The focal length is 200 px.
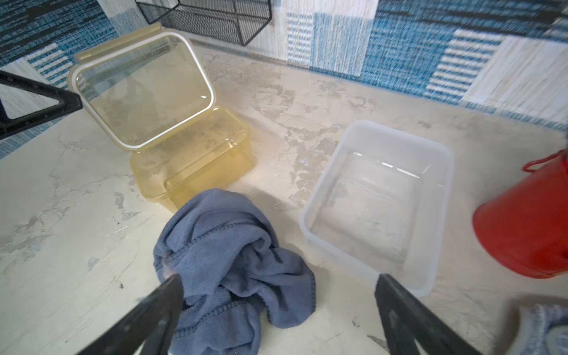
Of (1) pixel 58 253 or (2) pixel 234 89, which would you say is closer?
(1) pixel 58 253

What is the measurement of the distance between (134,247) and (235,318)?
0.630 ft

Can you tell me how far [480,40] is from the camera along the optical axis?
343 mm

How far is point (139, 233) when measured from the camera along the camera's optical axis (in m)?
0.30

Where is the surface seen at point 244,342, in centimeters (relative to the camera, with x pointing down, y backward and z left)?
(15.5, -19.9, 3.6)

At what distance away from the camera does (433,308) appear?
224mm

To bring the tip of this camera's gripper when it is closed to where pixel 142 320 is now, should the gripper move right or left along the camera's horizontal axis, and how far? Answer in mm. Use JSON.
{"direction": "left", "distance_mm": 48}

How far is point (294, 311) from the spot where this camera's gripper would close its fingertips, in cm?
15.7

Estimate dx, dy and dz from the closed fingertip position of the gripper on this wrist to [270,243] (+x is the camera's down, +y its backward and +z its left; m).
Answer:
(0.022, -0.134, 0.012)

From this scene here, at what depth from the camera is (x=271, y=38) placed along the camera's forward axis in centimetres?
53.1

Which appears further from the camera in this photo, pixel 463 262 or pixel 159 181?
pixel 159 181

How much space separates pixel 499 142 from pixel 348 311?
1.220ft

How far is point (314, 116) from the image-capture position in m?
0.41

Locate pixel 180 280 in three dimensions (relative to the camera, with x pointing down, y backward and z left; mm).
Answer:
(47, -95, 48)

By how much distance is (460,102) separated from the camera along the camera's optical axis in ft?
1.37

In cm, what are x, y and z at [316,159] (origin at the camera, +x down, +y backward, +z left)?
(-2.7, -35.2, -6.3)

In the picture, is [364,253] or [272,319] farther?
[364,253]

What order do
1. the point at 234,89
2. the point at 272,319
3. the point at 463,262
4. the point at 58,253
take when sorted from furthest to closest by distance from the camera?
the point at 234,89, the point at 58,253, the point at 463,262, the point at 272,319

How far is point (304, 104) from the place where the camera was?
17.06 inches

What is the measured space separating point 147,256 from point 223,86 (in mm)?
381

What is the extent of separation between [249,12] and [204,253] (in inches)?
21.43

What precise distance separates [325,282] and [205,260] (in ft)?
0.48

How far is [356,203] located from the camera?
299mm

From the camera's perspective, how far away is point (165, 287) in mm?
82

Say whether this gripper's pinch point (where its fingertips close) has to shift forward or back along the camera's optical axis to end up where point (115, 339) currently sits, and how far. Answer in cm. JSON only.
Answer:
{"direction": "back", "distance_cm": 3.5}

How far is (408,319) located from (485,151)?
1.319 ft

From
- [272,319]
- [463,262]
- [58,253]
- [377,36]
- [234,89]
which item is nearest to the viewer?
[272,319]
